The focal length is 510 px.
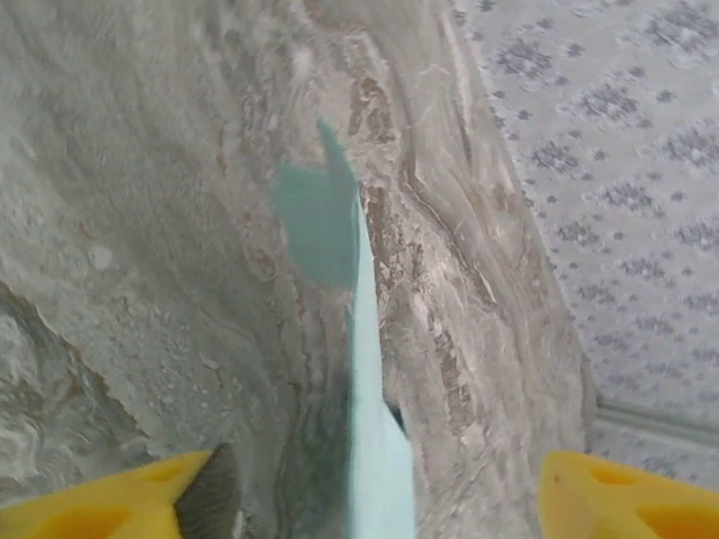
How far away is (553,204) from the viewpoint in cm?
59.2

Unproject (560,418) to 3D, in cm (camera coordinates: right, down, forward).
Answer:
(28.4, 21.0, 70.5)

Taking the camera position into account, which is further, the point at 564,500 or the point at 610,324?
the point at 610,324

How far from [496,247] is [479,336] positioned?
3.68 inches

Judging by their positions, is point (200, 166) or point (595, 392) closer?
point (200, 166)

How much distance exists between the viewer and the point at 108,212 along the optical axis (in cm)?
24.6

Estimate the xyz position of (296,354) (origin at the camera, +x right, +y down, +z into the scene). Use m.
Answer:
(-0.041, 0.056, 0.338)

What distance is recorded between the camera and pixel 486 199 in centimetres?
50.7

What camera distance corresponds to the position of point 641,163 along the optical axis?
0.495 m

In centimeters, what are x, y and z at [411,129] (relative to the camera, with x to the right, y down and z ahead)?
(4.2, -11.1, 41.1)

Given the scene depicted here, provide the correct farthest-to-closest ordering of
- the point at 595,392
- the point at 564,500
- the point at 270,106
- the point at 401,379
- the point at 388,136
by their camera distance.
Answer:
the point at 595,392 > the point at 401,379 > the point at 388,136 > the point at 270,106 > the point at 564,500

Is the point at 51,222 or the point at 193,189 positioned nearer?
the point at 51,222

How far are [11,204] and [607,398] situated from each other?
909mm

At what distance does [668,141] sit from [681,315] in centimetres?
26.9

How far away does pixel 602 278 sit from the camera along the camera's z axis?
2.123 feet

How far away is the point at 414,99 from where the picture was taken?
0.411m

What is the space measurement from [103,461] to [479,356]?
1.199 ft

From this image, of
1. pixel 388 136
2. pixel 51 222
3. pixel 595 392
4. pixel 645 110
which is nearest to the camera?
pixel 51 222

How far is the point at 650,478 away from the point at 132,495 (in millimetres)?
76

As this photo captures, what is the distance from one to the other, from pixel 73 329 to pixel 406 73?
296mm

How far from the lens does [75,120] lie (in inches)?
9.16

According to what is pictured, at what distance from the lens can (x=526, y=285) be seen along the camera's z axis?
1.933 feet

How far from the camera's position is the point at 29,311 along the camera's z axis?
8.81 inches
